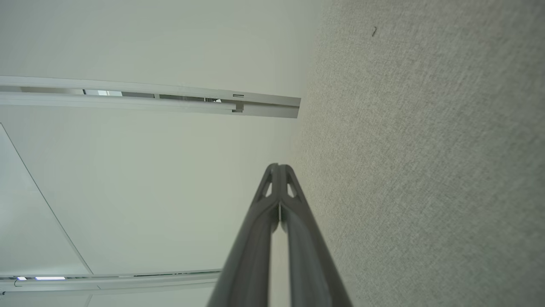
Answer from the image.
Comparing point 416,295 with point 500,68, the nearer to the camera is point 500,68.
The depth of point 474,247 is 11.0cm.
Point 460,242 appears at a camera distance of 11.7cm.
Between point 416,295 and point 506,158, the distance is 11.1cm.
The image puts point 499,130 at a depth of 10.0cm.
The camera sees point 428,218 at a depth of 13.8cm.
